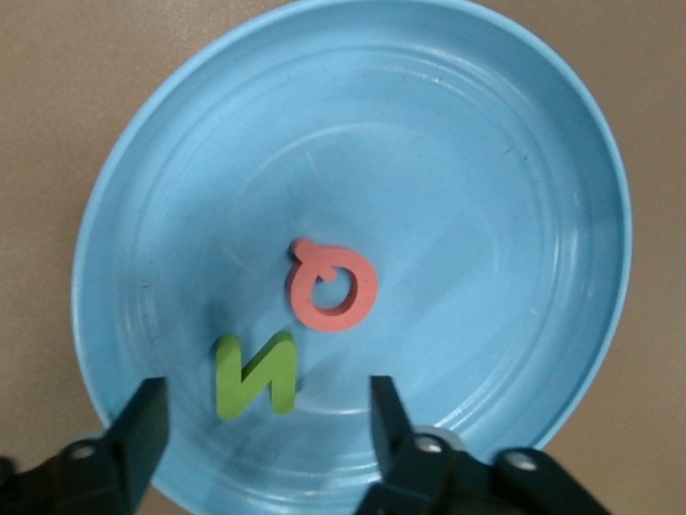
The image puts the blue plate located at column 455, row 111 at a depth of 6.8 inches.
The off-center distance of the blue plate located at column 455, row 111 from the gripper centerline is 2.7 inches to the right.
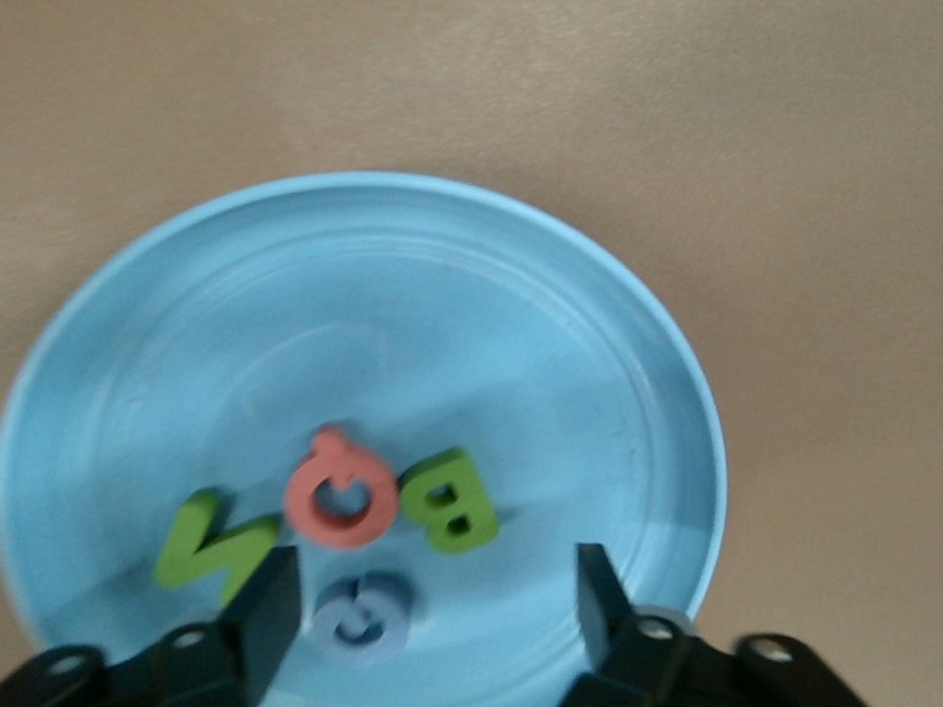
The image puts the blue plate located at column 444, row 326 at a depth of 6.5 inches.
